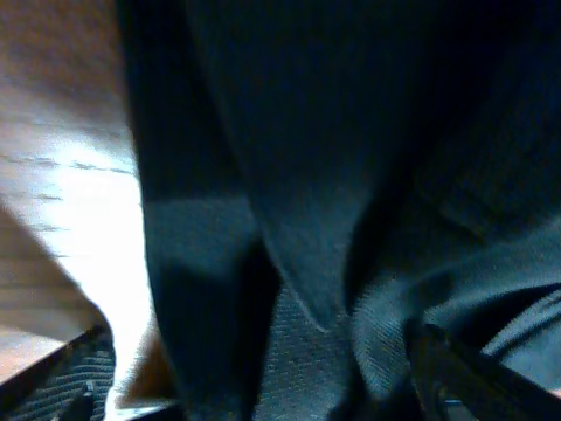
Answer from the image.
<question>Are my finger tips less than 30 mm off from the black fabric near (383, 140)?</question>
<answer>Nope.</answer>
